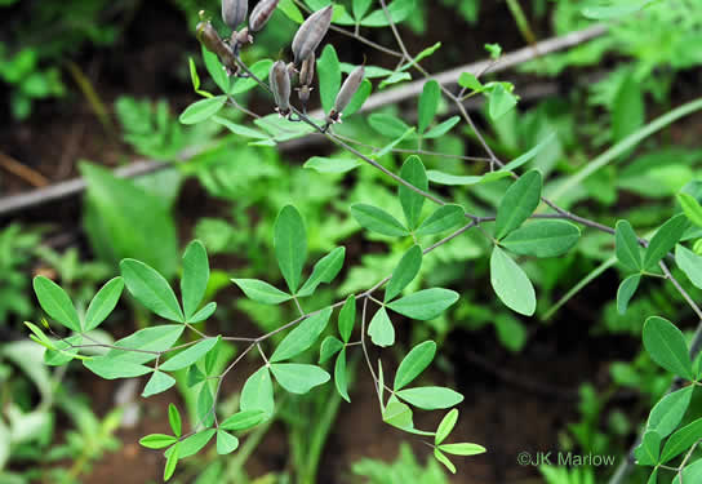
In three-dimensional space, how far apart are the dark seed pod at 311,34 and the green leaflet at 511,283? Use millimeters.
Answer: Roughly 131 mm in a straight line.
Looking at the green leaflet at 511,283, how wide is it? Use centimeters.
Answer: Close to 1.4 cm.
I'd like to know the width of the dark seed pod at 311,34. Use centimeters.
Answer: 1.0 cm or so.
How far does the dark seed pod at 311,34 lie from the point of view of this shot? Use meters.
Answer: 0.374 m.
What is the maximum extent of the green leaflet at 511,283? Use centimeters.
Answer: I'd say 3.1 cm.
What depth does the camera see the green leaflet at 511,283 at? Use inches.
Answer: Roughly 15.2 in from the viewpoint.
